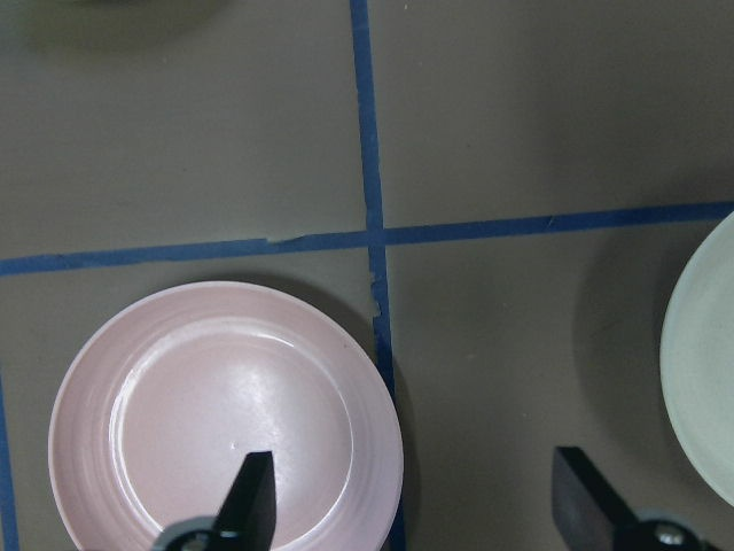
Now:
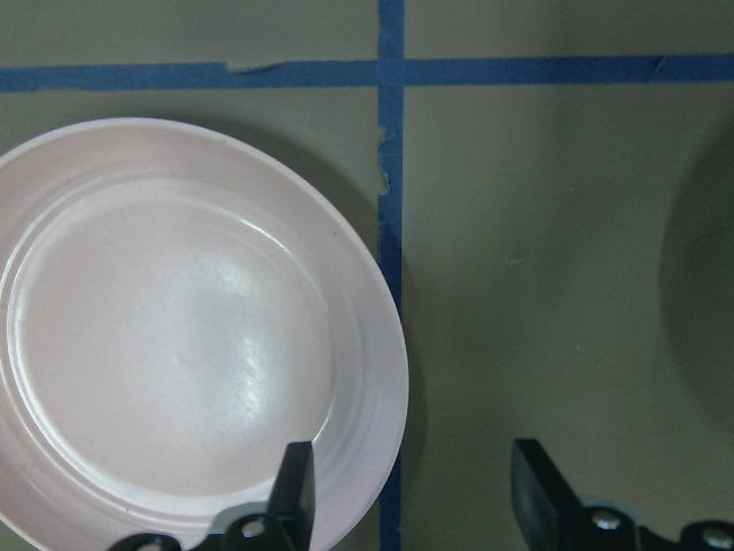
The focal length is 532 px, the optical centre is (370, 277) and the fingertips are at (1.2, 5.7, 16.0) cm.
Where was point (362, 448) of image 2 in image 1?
[374, 502]
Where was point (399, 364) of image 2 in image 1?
[395, 435]
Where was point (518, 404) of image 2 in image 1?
[486, 461]
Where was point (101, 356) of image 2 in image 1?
[178, 447]
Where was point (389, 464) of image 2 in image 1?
[393, 511]
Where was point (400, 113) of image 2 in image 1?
[384, 262]
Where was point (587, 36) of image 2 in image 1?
[501, 206]
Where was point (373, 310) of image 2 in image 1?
[374, 398]
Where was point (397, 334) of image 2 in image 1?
[392, 413]
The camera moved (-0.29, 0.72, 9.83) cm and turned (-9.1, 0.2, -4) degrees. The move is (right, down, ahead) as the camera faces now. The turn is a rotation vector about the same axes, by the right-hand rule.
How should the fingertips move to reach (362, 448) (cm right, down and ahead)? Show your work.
Match in image 1: (374, 502)
Lens distortion: small
Without the rotation = (374, 502) rotated by (9.1, -0.2, 4) degrees = (360, 408)
Shift in y = 408 - 448 = -40 px
Pixels from centre = 408 - 277 = 131 px
Depth = (focal length * move down - pixels from centre * move ahead) / shift = (532 * 0.72 - 131 * 9.83) / (-40) = (383.04 - 1287.73) / (-40) = -904.69 / (-40) = 22.6 cm
Right of the camera = (x - centre x) * depth / focal length = (362 - 370) * 22.6 / 532 = -0.3 cm
Down from the camera = (y - centre y) * depth / focal length = (448 - 277) * 22.6 / 532 = 7.3 cm
Offset = (right, down, depth) - fingertips = (-0.3, 7.3, 22.6) - (1.2, 5.7, 16.0) = (-1.5, 1.6, 6.6) cm
If I closed now, would that point be between the fingertips? no
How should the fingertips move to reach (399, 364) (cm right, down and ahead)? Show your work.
Match in image 1: (395, 435)
Lens distortion: small, but the point shifts too little to triangulate reliably
Depth: about 21.3 cm
Right of the camera = (x - centre x) * depth / focal length = (399 - 370) * 21.3 / 532 = 1.2 cm
Down from the camera = (y - centre y) * depth / focal length = (364 - 277) * 21.3 / 532 = 3.5 cm
Offset = (right, down, depth) - fingertips = (1.2, 3.5, 21.3) - (1.2, 5.7, 16.0) = (0.0, -2.2, 5.3) cm
If I closed now, would that point be between the fingertips? no
